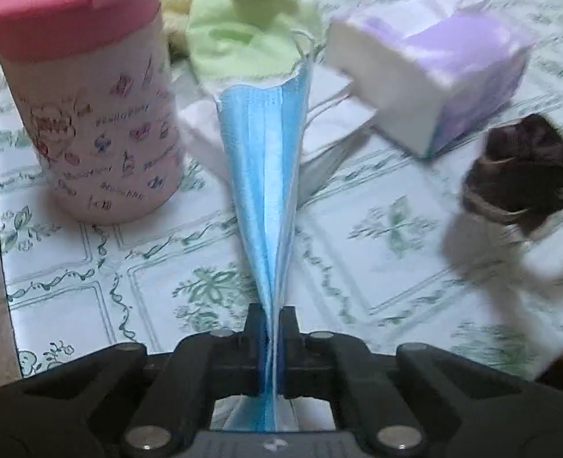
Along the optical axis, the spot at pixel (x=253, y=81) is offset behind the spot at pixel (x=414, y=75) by 4.7 centimetres.
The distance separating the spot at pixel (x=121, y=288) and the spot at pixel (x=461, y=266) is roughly 18.3 centimetres.
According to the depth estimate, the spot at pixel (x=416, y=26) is 24.2 centimetres from the camera.
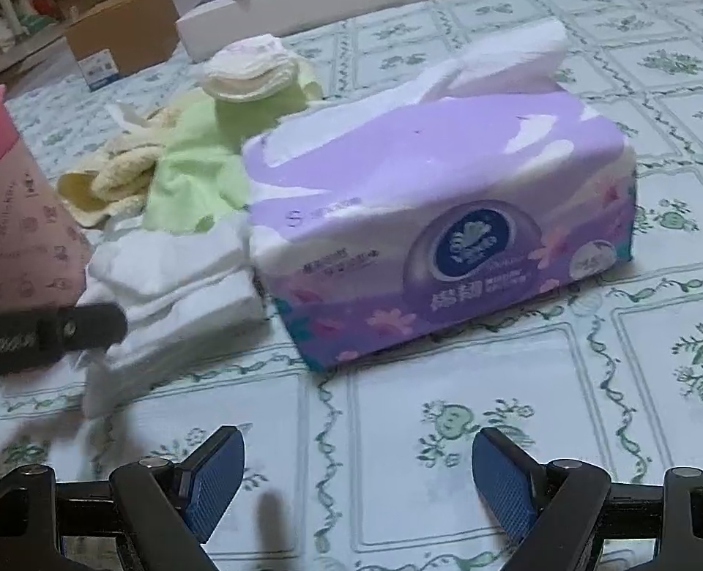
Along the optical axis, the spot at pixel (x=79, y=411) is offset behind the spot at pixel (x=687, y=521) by 16.8 centimetres.
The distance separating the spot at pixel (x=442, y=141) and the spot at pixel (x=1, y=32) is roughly 220.5 centimetres.
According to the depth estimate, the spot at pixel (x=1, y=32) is 162.5 centimetres from the camera.
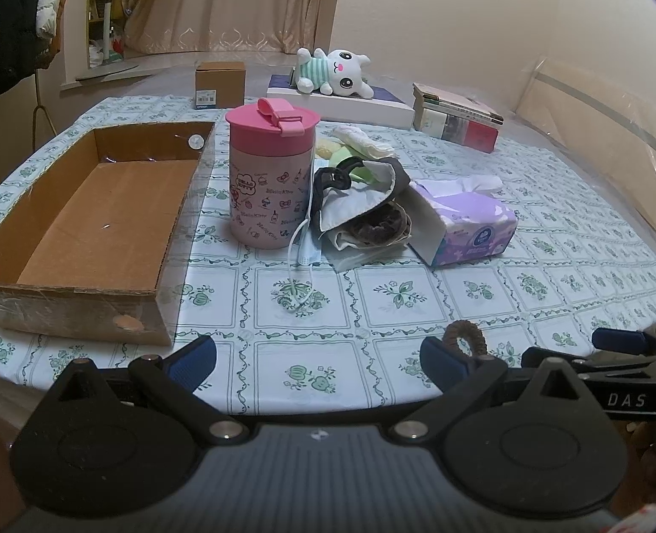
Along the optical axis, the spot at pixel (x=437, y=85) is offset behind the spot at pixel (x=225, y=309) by 120.6 centimetres.
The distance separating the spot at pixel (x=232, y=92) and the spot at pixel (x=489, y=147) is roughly 68.5 centimetres.
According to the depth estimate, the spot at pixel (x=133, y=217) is 33.0 centimetres from the camera.
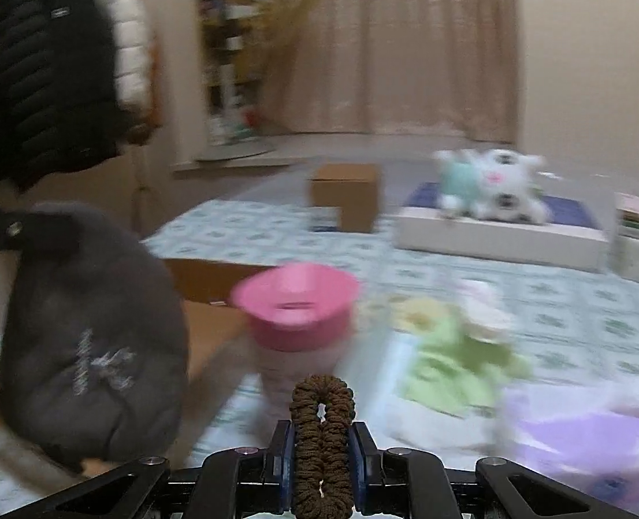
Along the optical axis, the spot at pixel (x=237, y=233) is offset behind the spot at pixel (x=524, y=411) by 58.7 centimetres.
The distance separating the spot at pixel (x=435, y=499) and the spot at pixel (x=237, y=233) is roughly 80.9 centimetres.
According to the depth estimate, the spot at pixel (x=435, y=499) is 6.7 centimetres from the camera.
